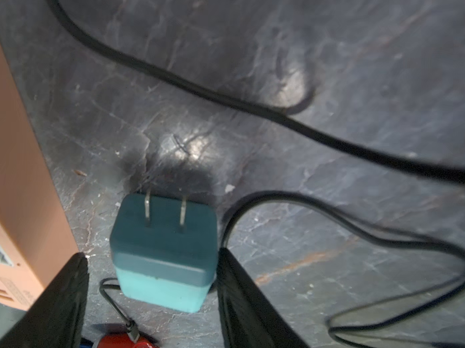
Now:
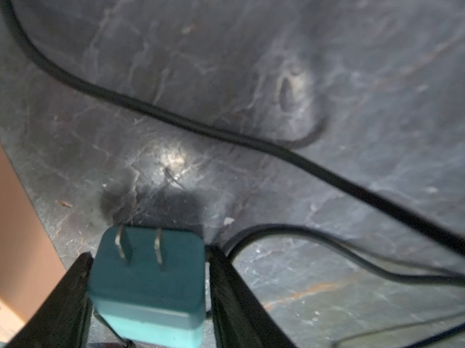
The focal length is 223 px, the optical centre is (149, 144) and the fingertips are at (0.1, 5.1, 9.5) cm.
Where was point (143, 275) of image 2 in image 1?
[162, 235]
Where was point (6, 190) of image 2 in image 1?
[29, 156]
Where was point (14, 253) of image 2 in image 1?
[34, 215]
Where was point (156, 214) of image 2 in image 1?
[164, 182]
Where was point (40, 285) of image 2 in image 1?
[55, 254]
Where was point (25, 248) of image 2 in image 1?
[43, 213]
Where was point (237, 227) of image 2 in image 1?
[237, 195]
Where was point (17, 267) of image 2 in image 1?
[36, 229]
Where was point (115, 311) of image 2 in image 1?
[132, 266]
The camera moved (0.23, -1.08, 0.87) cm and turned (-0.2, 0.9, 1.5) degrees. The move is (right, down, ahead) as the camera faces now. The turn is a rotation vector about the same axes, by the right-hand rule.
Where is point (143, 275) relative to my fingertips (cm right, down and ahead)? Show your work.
In image 1: (162, 235)
Lens distortion: small
Corrected for the turn = (162, 235) rotated by (0.2, -0.9, -1.5) degrees = (161, 234)
Parallax in y = 234 - 275 = -41 px
Pixels from centre = 234 - 144 = 90 px
Depth = (focal length * move down - pixels from centre * move ahead) / parallax = (223 * (-1.08) - 90 * 0.87) / (-41) = (-240.84 - 78.3) / (-41) = -319.14 / (-41) = 7.8 cm
Right of the camera ≈ -0.2 cm
Down from the camera ≈ 4.3 cm
Offset = (right, down, depth) - fingertips = (-0.2, 4.3, 7.8) - (0.1, 5.1, 9.5) = (-0.3, -0.8, -1.7) cm
Between the fingers? maybe
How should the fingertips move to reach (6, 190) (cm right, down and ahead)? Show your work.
In image 1: (29, 156)
Lens distortion: small
Corrected for the turn = (29, 156) rotated by (0.2, -0.9, -1.5) degrees = (25, 159)
Parallax in y = 159 - 190 = -31 px
Pixels from centre = 159 - 144 = 15 px
Depth = (focal length * move down - pixels from centre * move ahead) / parallax = (223 * (-1.08) - 15 * 0.87) / (-31) = (-240.84 - 13.05) / (-31) = -253.89 / (-31) = 8.2 cm
Right of the camera = (x - centre x) * depth / focal length = (6 - 149) * 8.2 / 223 = -5.3 cm
Down from the camera = (y - centre y) * depth / focal length = (190 - 144) * 8.2 / 223 = 1.7 cm
Offset = (right, down, depth) - fingertips = (-5.3, 1.7, 8.2) - (0.1, 5.1, 9.5) = (-5.4, -3.4, -1.3) cm
Between the fingers? no
